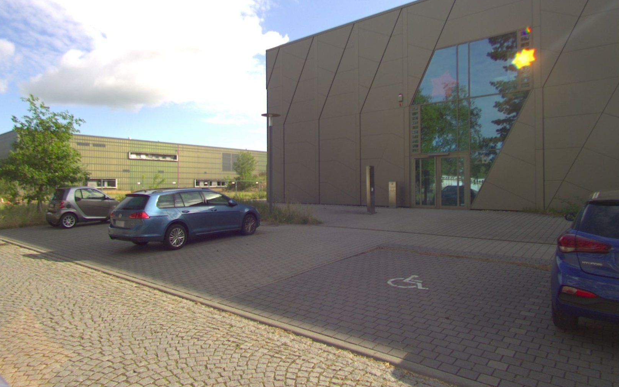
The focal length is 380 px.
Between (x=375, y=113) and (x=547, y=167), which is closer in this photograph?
(x=547, y=167)

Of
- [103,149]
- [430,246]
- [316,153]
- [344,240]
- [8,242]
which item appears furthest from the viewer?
[103,149]

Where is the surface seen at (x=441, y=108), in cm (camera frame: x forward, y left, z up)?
(4303, -1457, 916)

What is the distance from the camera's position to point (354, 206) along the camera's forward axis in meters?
20.5

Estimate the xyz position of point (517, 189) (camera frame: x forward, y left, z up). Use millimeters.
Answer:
(16332, -8548, 183)

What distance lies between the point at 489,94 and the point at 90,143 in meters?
67.9

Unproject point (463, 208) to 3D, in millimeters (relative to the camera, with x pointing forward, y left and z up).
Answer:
(17595, -6891, -648)

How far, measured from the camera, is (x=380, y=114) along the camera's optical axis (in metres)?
19.9

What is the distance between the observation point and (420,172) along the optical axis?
18646 mm

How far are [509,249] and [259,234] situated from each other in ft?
21.1

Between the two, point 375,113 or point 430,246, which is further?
point 375,113

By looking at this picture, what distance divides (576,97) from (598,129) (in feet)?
4.59

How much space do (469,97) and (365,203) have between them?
7.00 metres

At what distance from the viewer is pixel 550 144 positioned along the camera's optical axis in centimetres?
1561

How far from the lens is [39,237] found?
11.8 metres

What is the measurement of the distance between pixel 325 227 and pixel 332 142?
9.93 meters

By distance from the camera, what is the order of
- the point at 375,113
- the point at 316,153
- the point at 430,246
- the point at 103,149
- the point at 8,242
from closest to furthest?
the point at 430,246 → the point at 8,242 → the point at 375,113 → the point at 316,153 → the point at 103,149

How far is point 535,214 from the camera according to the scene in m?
14.7

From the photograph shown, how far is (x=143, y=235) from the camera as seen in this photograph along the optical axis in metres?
8.59

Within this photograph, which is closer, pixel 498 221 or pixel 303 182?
pixel 498 221

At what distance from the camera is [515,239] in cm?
970

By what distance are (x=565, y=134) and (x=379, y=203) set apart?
27.1ft

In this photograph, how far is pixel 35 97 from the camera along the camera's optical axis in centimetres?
1640
